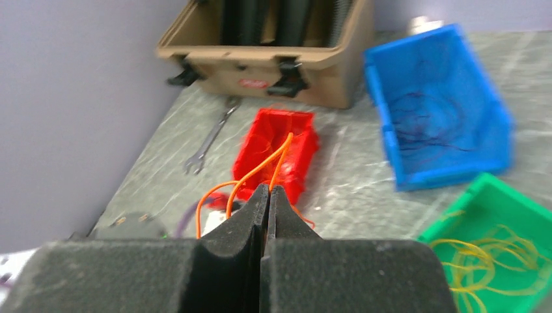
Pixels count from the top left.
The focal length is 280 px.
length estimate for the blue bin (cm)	25.1
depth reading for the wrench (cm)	66.5
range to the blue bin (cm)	49.4
